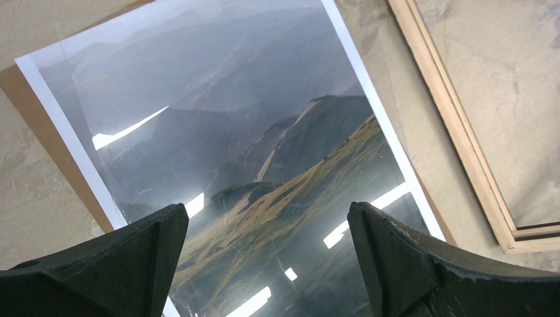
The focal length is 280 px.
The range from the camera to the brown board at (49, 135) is 26.1 centimetres.
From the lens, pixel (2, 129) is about 25.8 centimetres away.
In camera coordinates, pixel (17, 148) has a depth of 26.0 centimetres.
